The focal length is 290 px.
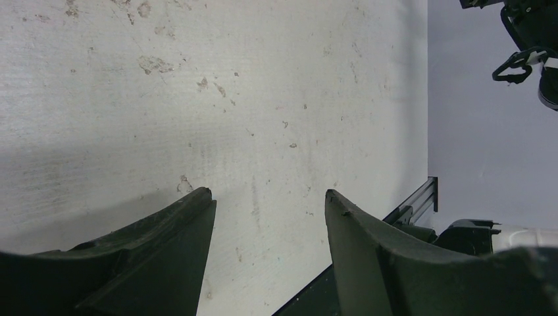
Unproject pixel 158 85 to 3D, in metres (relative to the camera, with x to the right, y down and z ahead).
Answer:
(-0.074, -0.048, 0.178)

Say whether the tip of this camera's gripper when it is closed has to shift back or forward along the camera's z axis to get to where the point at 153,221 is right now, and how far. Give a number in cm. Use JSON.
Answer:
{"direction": "back", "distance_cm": 5.4}

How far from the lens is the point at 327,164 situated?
1.095 ft

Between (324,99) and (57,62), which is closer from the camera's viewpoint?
(57,62)

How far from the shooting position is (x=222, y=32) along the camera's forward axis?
8.36 inches

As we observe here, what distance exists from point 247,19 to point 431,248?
0.218m

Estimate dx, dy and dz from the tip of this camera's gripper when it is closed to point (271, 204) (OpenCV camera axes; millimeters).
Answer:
(0, 23, 114)

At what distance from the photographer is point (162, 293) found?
0.085 metres

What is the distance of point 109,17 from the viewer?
0.155 m

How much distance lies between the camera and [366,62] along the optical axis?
39.9cm

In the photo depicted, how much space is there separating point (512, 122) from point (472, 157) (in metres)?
0.103

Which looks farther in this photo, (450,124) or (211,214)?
(450,124)

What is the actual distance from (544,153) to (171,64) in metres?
0.724

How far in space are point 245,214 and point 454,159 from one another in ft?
2.071

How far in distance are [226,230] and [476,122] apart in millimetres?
651

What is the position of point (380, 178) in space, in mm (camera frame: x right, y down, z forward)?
(165, 27, 456)

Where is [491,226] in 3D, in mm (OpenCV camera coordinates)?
(310, 93, 407)

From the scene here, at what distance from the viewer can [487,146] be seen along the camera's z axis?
630mm

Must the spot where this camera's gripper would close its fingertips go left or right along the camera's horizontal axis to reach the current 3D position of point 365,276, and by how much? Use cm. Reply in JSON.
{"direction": "right", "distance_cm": 2.9}

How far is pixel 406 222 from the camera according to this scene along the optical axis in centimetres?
54.0

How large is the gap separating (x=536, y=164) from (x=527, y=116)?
0.100m

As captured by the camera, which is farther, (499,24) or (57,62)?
(499,24)

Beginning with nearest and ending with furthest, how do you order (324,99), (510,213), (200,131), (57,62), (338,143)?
(57,62), (200,131), (324,99), (338,143), (510,213)

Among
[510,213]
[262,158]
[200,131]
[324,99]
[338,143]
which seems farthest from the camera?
[510,213]

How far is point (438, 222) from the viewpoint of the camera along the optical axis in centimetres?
73.6

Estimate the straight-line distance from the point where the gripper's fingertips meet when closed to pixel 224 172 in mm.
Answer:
80

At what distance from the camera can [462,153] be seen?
2.178 ft
